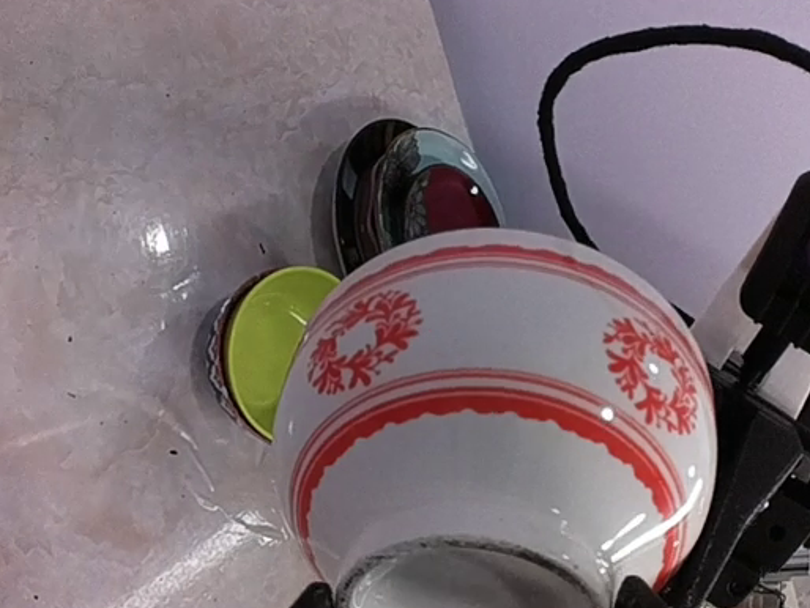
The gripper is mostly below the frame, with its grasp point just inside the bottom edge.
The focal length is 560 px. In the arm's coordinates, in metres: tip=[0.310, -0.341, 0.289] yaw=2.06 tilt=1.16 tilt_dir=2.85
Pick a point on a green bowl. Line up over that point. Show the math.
Green bowl: at (271, 317)
Spot straight below the gripper: (475, 605)
Gap right in the picture ≈ 0.128 m (measured parallel to the ground, though from here the point appears left of the landing spot)
Gap up in the picture ≈ 0.126 m
Picture right, in the arm's axes = (cos(yaw), sin(yaw)) = (cos(2.06), sin(2.06)) = (-0.470, 0.883)
Picture up, in the arm's axes = (-sin(yaw), cos(yaw)) = (-0.883, -0.470)
Move = gap right × picture right + gap up × picture up = 0.128 × (-0.470, 0.883) + 0.126 × (-0.883, -0.470) = (-0.171, 0.054) m
Goal = tip + move = (0.310, -0.341) + (-0.171, 0.054) = (0.139, -0.287) m
Length of the move = √((-0.171)² + 0.054²) = 0.179 m
Lined up before moving (within 0.02 m)? 0.179 ≥ 0.02, so no
